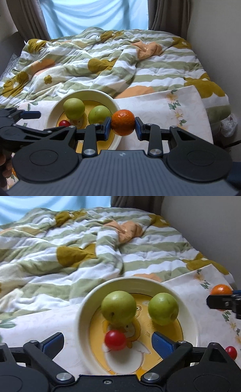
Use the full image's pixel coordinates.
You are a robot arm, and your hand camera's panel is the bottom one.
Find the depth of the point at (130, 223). approximately 80.1 cm
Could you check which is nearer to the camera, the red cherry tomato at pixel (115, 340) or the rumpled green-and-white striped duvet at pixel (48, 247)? the red cherry tomato
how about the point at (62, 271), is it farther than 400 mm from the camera yes
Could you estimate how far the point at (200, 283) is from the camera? approximately 34.4 cm
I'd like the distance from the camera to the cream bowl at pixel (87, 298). approximately 22.7 cm
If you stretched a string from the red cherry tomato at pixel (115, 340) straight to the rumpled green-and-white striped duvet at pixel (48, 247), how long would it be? approximately 54.4 cm
